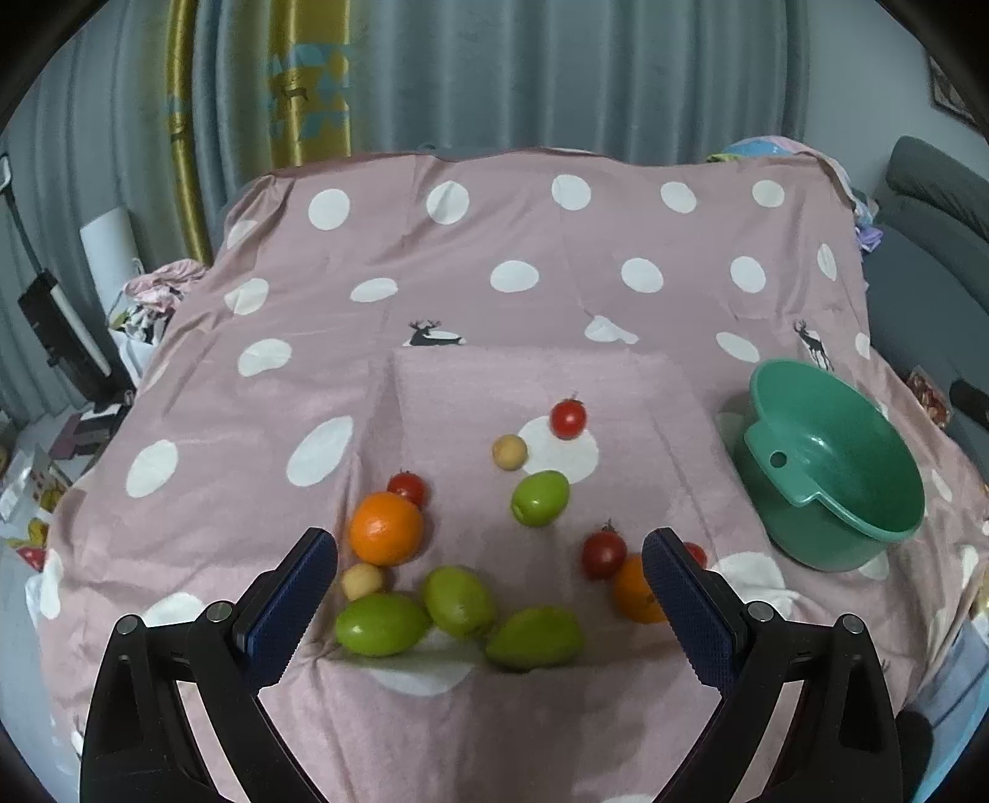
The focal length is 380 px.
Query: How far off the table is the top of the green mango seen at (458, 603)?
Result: 1 inch
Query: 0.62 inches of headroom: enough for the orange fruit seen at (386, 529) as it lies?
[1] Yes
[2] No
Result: [2] No
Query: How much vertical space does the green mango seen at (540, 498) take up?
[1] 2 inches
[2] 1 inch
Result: [2] 1 inch
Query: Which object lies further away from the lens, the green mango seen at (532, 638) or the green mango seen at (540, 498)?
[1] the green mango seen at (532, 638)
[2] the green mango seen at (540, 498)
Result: [2] the green mango seen at (540, 498)
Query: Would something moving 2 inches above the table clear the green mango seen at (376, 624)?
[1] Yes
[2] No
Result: [1] Yes
